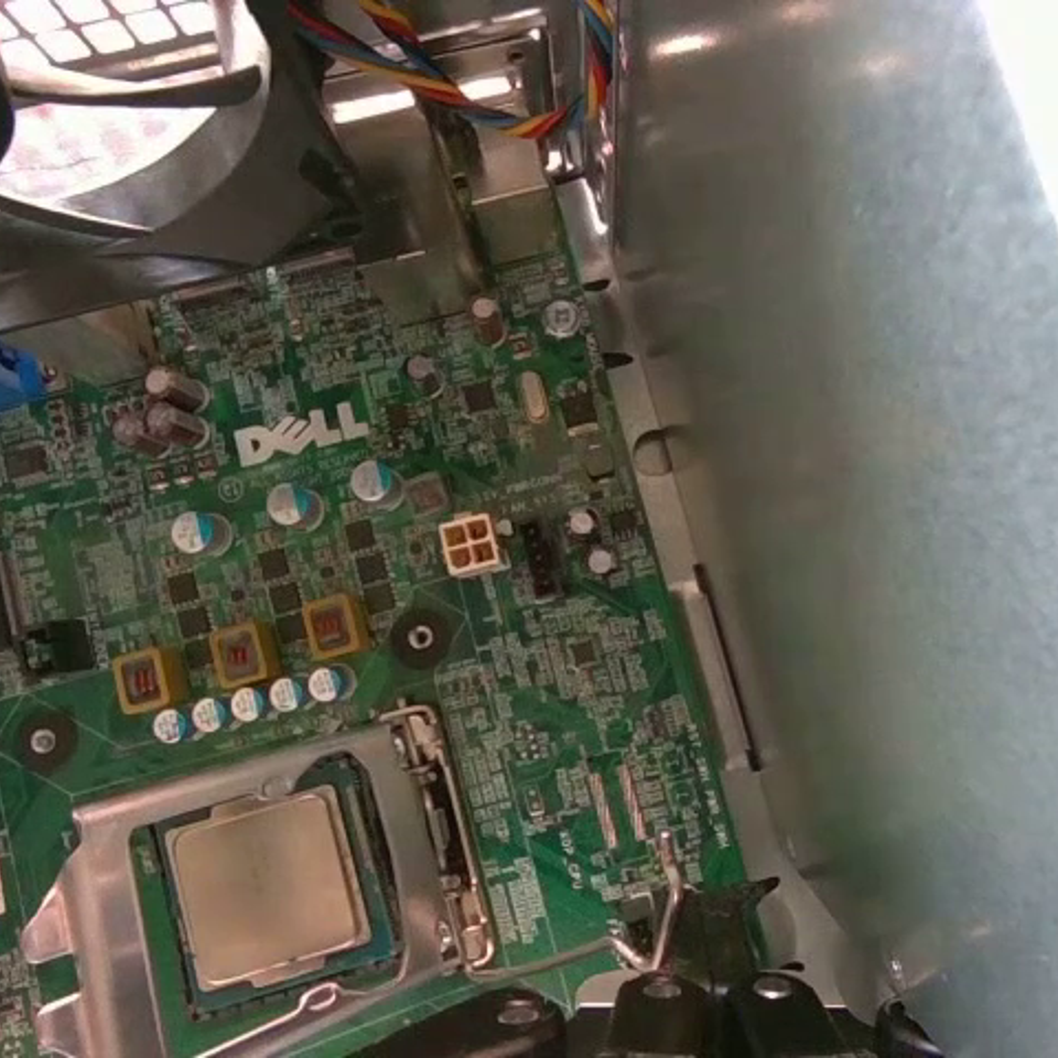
the depth at the cpu at (267, 889)? Use inches. I'd say 6.4 inches.
need width of the cpu at (267, 889)
Use inches. Probably around 1.3 inches.
So how far away from us is the motherboard at (309, 574) in this picture? Use inches. I'd estimate 6.8 inches.
